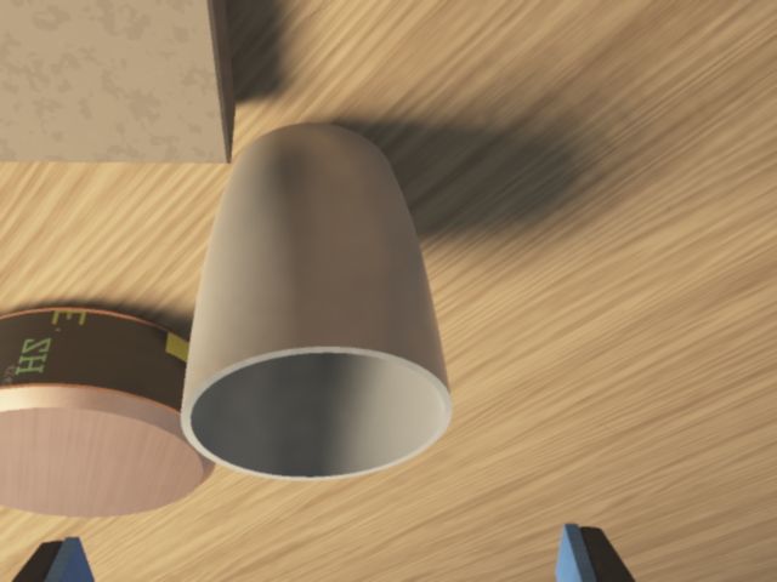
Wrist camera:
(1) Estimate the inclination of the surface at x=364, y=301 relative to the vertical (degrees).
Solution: 1°
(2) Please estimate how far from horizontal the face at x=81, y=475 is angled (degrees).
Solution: 0°
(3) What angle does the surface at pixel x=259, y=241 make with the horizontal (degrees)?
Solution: 88°
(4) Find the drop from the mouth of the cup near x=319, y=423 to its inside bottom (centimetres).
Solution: 6.1 cm
